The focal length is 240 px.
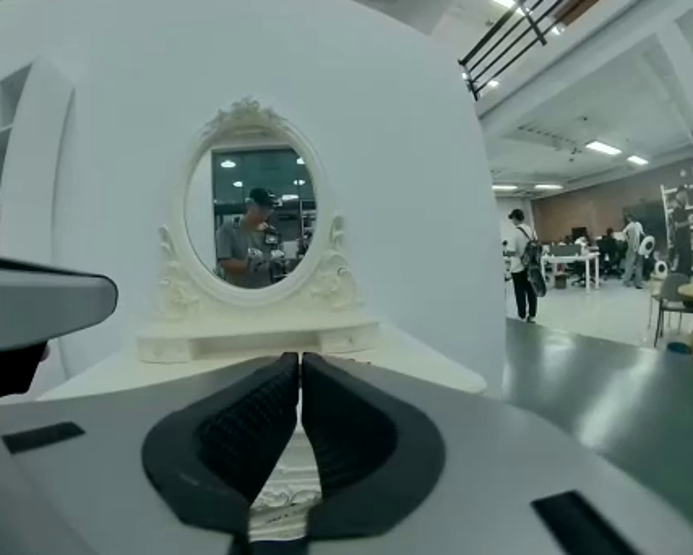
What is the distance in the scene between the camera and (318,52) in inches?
29.37

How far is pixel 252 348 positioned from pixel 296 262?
308mm

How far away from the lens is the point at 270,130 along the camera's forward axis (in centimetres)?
71.7

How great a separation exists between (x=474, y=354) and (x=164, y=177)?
54.56 inches

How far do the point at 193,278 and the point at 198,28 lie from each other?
1.069m

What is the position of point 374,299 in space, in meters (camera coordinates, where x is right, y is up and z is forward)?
(0.097, -0.078, 0.881)

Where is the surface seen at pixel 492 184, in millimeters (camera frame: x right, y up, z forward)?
(684, 398, 1023)

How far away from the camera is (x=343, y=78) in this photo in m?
0.784

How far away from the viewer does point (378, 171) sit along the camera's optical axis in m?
0.852

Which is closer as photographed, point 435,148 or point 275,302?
point 275,302

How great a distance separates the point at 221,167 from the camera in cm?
71.1

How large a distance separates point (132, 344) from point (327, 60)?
1332 mm

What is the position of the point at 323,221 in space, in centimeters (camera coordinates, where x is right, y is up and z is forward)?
(-7.2, 18.3, 79.0)

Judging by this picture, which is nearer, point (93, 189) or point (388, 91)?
point (93, 189)

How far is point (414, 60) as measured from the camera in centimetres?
88.5

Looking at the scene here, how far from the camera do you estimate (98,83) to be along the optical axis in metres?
0.487

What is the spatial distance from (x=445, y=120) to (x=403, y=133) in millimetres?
255

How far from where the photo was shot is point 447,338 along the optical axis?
3.204 feet

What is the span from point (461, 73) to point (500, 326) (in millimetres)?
1241

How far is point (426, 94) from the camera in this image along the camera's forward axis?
35.56 inches

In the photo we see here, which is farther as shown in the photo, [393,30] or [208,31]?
[393,30]
